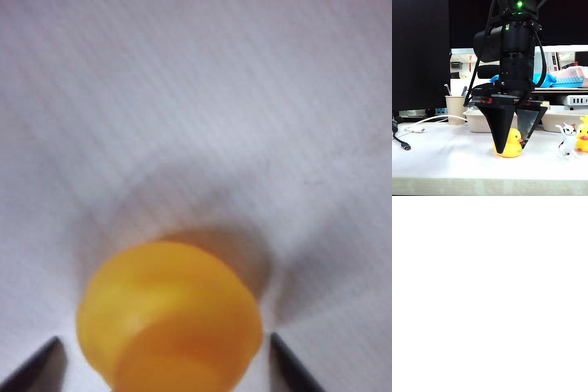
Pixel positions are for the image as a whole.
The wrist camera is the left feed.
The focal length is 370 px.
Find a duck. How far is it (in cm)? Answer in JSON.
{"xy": [170, 314], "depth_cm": 8.0}
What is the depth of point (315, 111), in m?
0.083
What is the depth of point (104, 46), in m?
0.081
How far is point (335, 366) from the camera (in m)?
0.113
